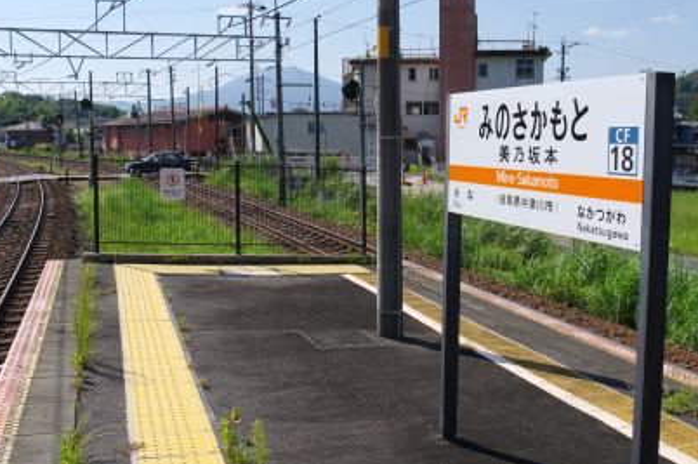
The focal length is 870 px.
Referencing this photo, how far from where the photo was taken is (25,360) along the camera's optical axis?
29.6ft

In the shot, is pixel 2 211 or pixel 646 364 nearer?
pixel 646 364

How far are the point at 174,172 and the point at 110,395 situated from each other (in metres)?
9.32

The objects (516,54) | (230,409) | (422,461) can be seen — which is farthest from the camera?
(516,54)

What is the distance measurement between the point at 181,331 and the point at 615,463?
564 cm

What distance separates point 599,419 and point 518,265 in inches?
393

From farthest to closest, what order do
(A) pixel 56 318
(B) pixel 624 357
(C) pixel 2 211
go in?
(C) pixel 2 211 > (A) pixel 56 318 > (B) pixel 624 357

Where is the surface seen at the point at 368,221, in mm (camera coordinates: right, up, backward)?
(585, 307, -25094)

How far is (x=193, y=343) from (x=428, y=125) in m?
62.4

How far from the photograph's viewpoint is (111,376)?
8.31 metres

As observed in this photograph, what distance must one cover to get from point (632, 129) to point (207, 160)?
58.2 metres

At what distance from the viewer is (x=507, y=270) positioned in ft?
56.5

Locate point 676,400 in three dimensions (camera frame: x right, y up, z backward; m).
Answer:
(2.84, -1.46, -7.48)

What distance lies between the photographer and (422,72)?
70.4 metres

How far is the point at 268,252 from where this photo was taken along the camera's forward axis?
18874 mm

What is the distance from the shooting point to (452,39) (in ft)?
201

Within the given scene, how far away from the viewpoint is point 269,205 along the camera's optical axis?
31.6 m

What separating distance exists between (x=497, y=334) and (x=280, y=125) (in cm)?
2470

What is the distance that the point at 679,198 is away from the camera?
47660 millimetres

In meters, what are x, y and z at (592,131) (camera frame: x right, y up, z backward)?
(1.35, 0.56, -4.74)

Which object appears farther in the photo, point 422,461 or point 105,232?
point 105,232

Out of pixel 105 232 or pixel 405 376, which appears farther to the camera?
pixel 105 232

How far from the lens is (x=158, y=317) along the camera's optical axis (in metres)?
11.0
